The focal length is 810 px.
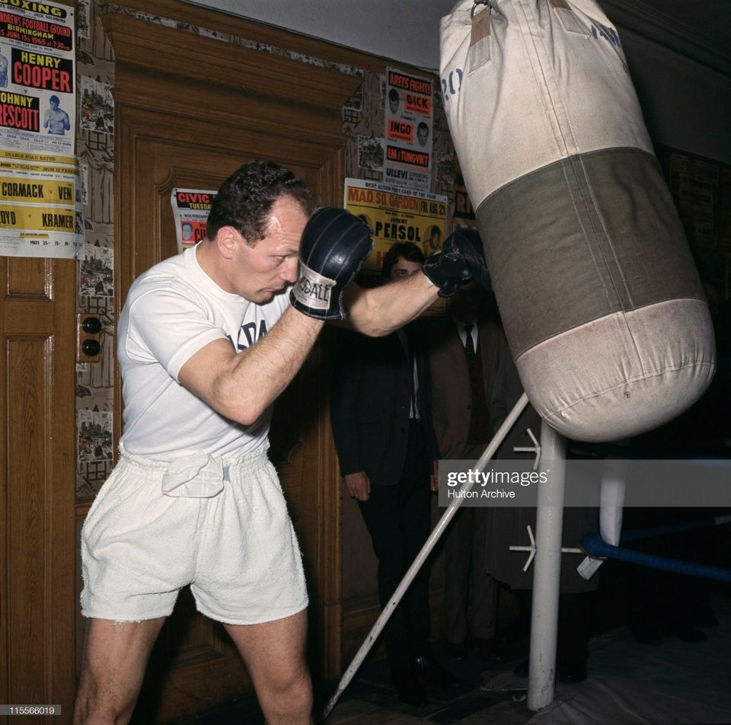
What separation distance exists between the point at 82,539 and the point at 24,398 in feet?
2.69

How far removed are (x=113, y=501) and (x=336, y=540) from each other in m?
1.69

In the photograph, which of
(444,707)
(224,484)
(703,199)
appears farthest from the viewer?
(703,199)

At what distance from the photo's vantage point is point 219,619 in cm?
210

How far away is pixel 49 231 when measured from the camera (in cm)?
265

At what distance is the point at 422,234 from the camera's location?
3.95m

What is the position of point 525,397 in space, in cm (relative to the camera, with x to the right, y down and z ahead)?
(53, 11, 267)

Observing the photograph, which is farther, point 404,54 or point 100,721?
point 404,54

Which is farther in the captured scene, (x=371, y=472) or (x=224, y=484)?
(x=371, y=472)

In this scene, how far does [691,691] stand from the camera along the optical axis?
9.73ft

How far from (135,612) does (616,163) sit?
1.48 m

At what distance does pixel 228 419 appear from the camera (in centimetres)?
206

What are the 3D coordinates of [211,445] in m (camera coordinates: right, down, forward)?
(-0.39, 0.21, 2.06)

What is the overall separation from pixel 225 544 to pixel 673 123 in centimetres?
450

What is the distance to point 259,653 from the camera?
2051 mm

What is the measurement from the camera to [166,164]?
2.99 metres

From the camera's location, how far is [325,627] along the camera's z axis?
3.54 m

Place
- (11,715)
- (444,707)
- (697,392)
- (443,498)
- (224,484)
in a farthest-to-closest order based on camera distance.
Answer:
(443,498) → (444,707) → (11,715) → (224,484) → (697,392)

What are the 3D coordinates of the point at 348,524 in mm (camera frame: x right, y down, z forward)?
(-77, 723, 3637)

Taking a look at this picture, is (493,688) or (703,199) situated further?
(703,199)

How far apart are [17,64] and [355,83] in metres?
1.46

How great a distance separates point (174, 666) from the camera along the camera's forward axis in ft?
10.00

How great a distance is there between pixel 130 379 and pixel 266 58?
1.68 metres
